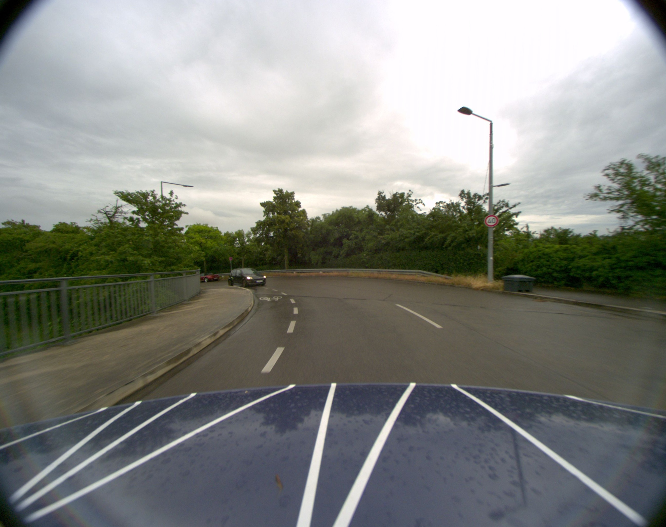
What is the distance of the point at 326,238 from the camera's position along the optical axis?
28824 mm

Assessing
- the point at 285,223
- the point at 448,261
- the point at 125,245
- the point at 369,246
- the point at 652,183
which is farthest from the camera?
the point at 285,223

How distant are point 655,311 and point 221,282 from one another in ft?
97.7

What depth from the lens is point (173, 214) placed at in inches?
534

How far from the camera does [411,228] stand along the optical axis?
63.5ft

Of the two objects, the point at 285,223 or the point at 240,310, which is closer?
the point at 240,310

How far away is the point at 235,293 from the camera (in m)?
12.4

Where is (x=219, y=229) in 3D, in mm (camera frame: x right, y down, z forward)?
(-16555, -5230, 33816)

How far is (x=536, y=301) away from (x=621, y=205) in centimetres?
434

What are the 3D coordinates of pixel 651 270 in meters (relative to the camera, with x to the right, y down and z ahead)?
(10.92, 0.13, 8.04)

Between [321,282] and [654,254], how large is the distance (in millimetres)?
16323

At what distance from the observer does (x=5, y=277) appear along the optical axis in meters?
16.6

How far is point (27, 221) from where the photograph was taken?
21.6 m

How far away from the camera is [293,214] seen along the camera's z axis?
28.1 meters

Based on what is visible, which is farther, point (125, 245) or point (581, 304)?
point (125, 245)

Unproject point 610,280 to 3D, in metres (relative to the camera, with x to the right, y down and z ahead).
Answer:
(10.60, 0.55, 8.97)

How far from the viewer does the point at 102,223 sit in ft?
52.4

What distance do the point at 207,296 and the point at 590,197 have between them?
1740cm

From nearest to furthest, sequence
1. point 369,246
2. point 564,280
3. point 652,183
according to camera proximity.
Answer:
point 652,183 → point 564,280 → point 369,246

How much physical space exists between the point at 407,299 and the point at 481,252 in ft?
24.7

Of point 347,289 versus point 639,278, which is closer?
point 639,278

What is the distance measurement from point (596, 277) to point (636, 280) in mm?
1319

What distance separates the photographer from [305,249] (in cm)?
2979
